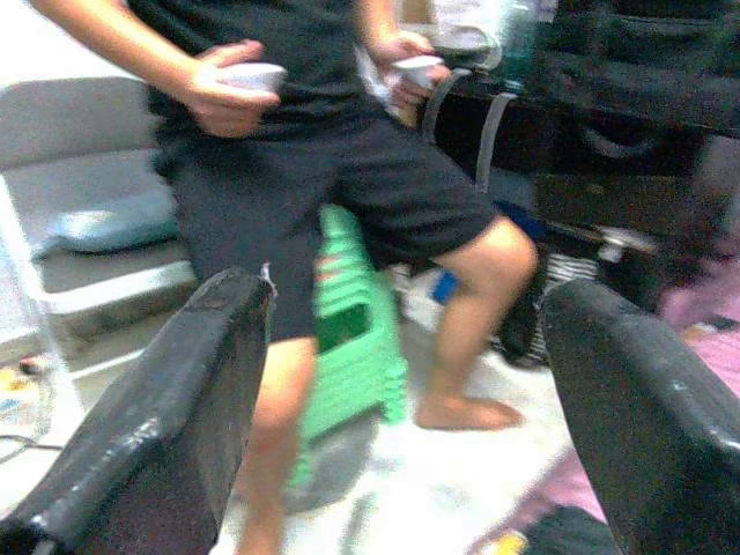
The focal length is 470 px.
> Relative to the camera, is the surface at 197,323 farther off than the surface at 359,342?
No.
> The surface at 511,63 — depth?
Its depth is about 1177 millimeters.
> Measure the straight-line distance from the surface at 511,63 to the surface at 533,29.
86 millimeters or so.
> Estimate how far from the lens the surface at 446,473 is.
It's 935 millimeters away.
> How far into the scene is the surface at 533,29, counting from the camera?
It's about 1139 millimeters away.
> What's the length of the vector from the surface at 685,315 to the surface at 318,473?
Around 788 millimeters, point to point.
> The surface at 318,473: more than 400 millimeters from the lens or not?
Yes.
> So how far away from us is the surface at 685,315 in this picture?
930 millimeters.
